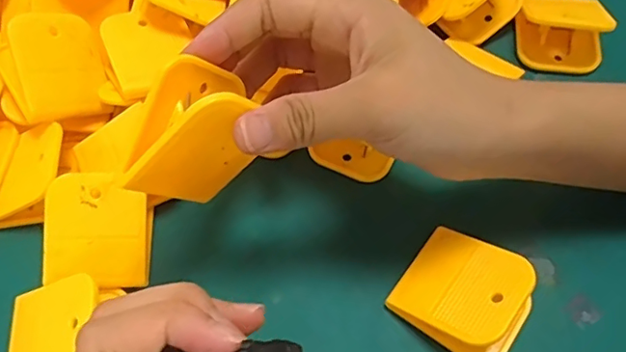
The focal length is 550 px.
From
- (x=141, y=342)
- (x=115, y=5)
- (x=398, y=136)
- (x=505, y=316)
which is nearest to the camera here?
(x=141, y=342)

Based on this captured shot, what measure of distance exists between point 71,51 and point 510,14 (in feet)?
0.827

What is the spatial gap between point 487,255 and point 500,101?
78mm

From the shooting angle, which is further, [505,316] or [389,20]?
[505,316]

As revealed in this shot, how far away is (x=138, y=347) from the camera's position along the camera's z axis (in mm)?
156

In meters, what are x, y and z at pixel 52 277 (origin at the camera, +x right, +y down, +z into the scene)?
(-0.124, 0.048, 0.261)

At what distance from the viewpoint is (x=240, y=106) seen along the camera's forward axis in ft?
0.652

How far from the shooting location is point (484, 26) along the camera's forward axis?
13.02 inches

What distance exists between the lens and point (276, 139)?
20.2 centimetres

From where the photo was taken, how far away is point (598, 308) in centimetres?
25.8

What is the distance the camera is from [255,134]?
0.640 ft

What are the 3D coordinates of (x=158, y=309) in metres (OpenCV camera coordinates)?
(-0.045, 0.039, 0.160)

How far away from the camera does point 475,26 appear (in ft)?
1.091

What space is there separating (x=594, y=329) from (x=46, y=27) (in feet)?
1.014

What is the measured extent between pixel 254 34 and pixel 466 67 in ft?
0.271

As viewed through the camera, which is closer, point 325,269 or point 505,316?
point 505,316

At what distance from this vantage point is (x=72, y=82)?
29.5 cm

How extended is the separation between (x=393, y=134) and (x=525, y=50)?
173 millimetres

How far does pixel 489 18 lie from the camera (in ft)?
1.088

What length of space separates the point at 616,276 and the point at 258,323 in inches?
7.15

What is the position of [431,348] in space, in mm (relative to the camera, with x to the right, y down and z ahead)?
(54, 79, 252)

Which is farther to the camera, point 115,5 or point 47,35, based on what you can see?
point 115,5

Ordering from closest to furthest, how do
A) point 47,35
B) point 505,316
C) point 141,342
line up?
point 141,342
point 505,316
point 47,35
